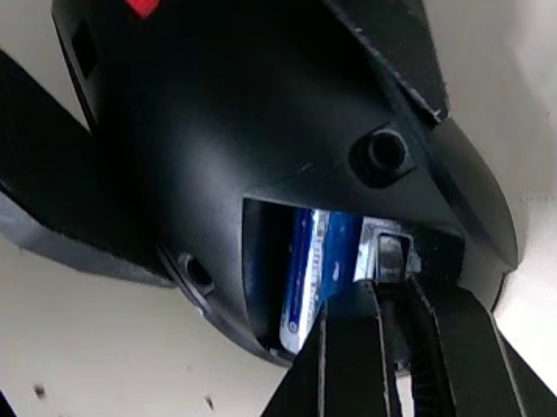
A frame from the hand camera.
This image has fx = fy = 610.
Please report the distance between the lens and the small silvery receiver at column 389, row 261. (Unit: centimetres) Roughly 10.3 centimetres.
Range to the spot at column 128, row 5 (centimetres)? Roughly 10.7 centimetres.
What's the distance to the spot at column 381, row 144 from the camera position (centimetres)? Roughly 9.6 centimetres.
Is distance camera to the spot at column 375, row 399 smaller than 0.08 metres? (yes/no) Yes.
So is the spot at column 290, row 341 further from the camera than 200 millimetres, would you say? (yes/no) No.
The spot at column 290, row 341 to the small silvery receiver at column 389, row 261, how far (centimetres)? Roughly 2.5 centimetres.
